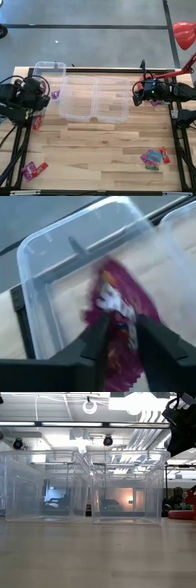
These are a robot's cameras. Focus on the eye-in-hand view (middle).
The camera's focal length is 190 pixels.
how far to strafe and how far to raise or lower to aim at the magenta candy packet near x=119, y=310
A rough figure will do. 4 mm to the left, 10 mm up.
